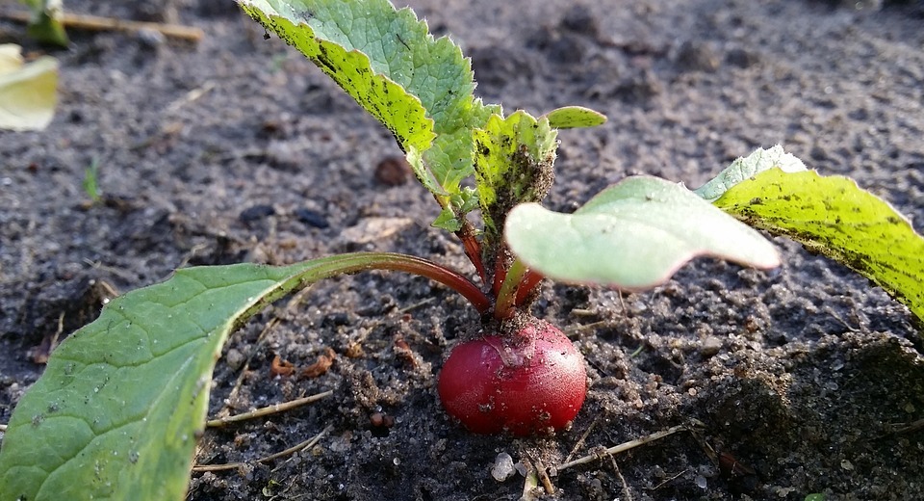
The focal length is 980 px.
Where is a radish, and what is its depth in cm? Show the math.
Position in the image: (515, 382)
Edges: (440, 389), (586, 374)
Size in pixels = √((586 - 440)² + (389 - 374)²) = 147 px
Real size ≈ 2.5 cm
Distance = focal length · real size / size in pixels = 980 · 2.5 / 147 = 16.7 cm
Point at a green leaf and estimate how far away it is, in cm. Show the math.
Position in the image: (631, 236)
Edges: (506, 238), (766, 240)
Size in pixels = √((766 - 506)² + (240 - 238)²) = 260 px
Real size ≈ 3.5 cm
Distance = focal length · real size / size in pixels = 980 · 3.5 / 260 = 13.2 cm
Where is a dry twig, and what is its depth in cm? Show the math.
Position in the image: (267, 458)
Edges: (192, 470), (332, 429)
Size in pixels = √((332 - 192)² + (470 - 429)²) = 146 px
Real size ≈ 2.6 cm
Distance = focal length · real size / size in pixels = 980 · 2.6 / 146 = 17.5 cm
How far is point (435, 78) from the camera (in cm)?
18.4
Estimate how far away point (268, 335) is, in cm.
20.5
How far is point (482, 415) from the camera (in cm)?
16.6
